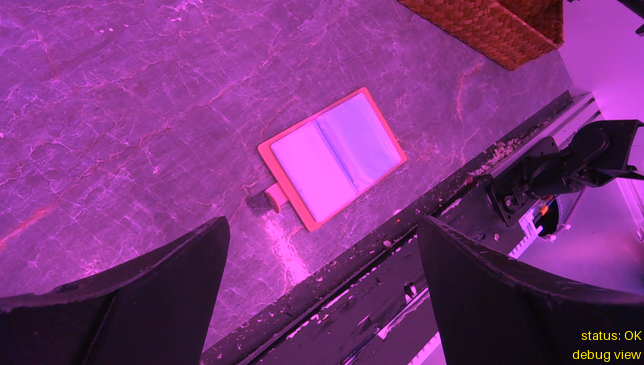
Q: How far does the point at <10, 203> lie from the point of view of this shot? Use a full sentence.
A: The distance between the lens and the point at <10, 203> is 24.2 centimeters.
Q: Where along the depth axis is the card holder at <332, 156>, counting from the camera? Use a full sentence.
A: The scene depth at the card holder at <332, 156> is 35.9 centimeters.
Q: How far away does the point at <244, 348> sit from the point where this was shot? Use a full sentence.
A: The scene depth at the point at <244, 348> is 30.6 centimeters.
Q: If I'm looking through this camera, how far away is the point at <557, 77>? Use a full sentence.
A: The distance from the camera to the point at <557, 77> is 61.0 centimeters.
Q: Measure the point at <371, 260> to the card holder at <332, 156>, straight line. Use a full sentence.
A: The segment joining the point at <371, 260> and the card holder at <332, 156> has a length of 12.9 centimeters.
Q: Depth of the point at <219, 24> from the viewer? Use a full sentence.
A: From the lens, the point at <219, 24> is about 33.5 centimeters away.
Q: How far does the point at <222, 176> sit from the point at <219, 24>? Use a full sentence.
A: The vector from the point at <219, 24> to the point at <222, 176> has a length of 15.8 centimeters.
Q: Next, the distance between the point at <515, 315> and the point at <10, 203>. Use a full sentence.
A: The actual distance between the point at <515, 315> and the point at <10, 203> is close to 32.6 centimeters.
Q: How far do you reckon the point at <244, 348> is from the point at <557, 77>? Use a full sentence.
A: The point at <244, 348> and the point at <557, 77> are 68.8 centimeters apart.
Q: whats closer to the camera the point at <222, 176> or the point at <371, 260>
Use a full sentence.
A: Between the point at <371, 260> and the point at <222, 176>, the nearer to the camera turns out to be the point at <222, 176>.
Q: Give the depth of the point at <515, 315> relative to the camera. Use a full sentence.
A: Looking through the camera, the point at <515, 315> is about 7.3 centimeters away.
